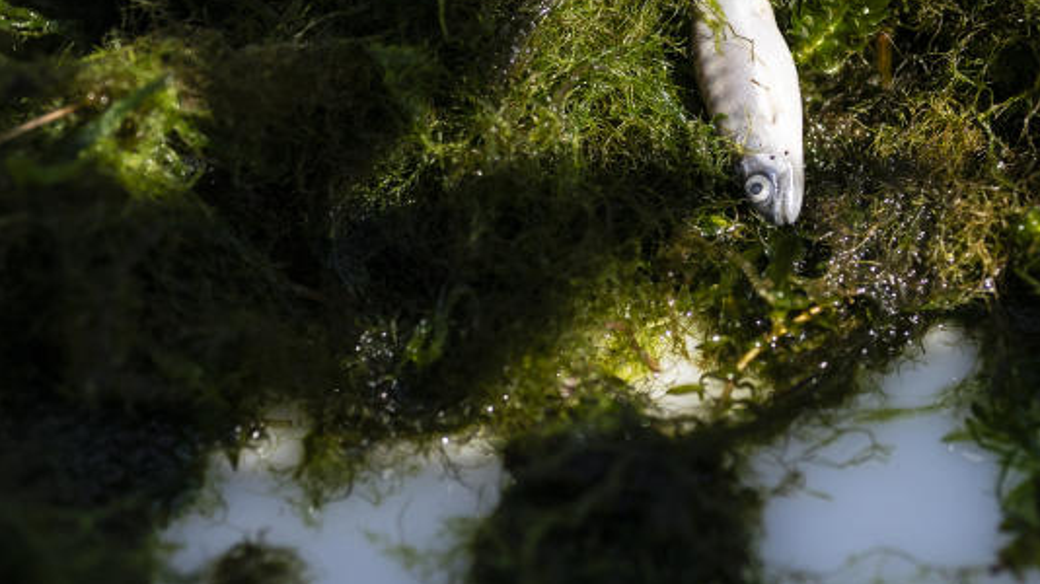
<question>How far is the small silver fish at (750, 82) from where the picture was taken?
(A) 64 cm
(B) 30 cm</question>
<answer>(B) 30 cm</answer>
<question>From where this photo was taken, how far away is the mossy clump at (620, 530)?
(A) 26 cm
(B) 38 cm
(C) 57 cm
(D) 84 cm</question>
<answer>(A) 26 cm</answer>
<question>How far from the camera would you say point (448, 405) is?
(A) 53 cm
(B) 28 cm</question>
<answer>(B) 28 cm</answer>
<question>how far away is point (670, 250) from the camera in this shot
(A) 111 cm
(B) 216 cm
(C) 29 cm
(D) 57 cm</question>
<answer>(C) 29 cm</answer>
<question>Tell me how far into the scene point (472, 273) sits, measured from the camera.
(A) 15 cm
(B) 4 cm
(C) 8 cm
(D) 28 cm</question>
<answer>(D) 28 cm</answer>
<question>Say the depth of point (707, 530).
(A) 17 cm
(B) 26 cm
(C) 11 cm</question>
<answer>(B) 26 cm</answer>
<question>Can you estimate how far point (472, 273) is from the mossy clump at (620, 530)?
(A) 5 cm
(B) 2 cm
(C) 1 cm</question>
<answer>(A) 5 cm</answer>
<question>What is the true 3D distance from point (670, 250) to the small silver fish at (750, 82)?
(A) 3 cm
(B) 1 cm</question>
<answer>(A) 3 cm</answer>
